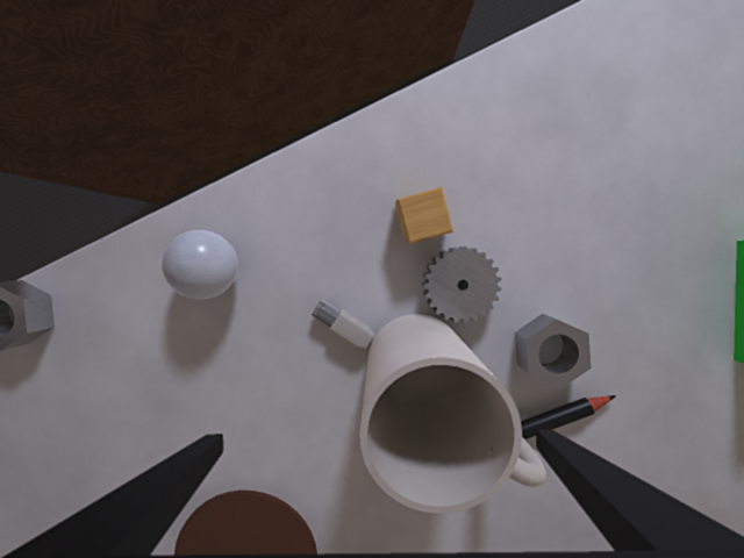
1. Moving forward 2 inches along where it's aimed, does the hand stay short of the plug at pixel (x=344, y=324)? (yes/no)
Yes.
2. In the wrist camera's image, what's the vertical gap between the gear at pixel (x=471, y=290) and the gripper's pointing direction?
1.5 inches up.
3. The gripper tips — how far from the ball at pixel (x=199, y=264)?
Approximately 5.8 inches.
4. Measure how far the nut at pixel (x=567, y=358) is from the gripper's fingertips.
Approximately 6.9 inches.
5. Tell me the gap between the fingertips and the block at pixel (x=423, y=215).
Approximately 5.4 inches.
